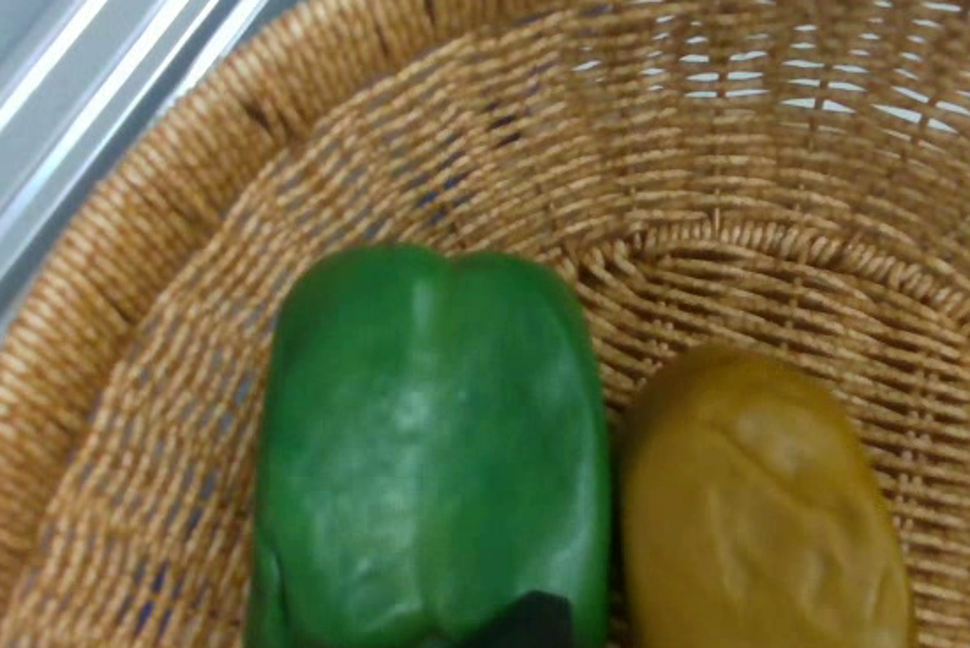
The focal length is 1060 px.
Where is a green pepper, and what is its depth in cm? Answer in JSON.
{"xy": [432, 484], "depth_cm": 16.5}
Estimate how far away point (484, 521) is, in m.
0.166
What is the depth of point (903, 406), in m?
0.216
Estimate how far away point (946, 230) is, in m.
0.215
